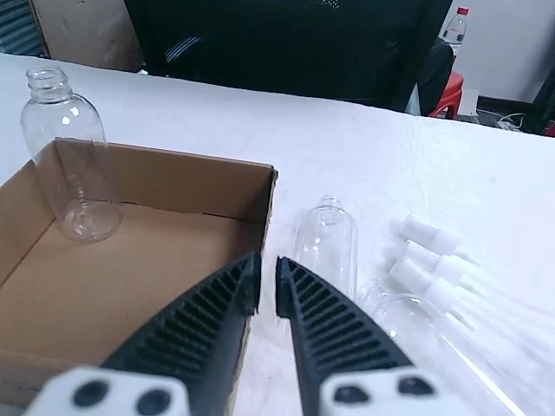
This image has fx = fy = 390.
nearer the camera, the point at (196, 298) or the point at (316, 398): The point at (316, 398)
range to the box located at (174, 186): 27.4 cm
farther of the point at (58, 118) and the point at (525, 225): The point at (525, 225)
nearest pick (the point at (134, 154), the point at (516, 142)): The point at (134, 154)
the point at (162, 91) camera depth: 42.7 cm
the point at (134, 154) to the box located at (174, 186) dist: 3.3 cm
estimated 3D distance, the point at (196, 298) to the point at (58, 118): 15.8 cm
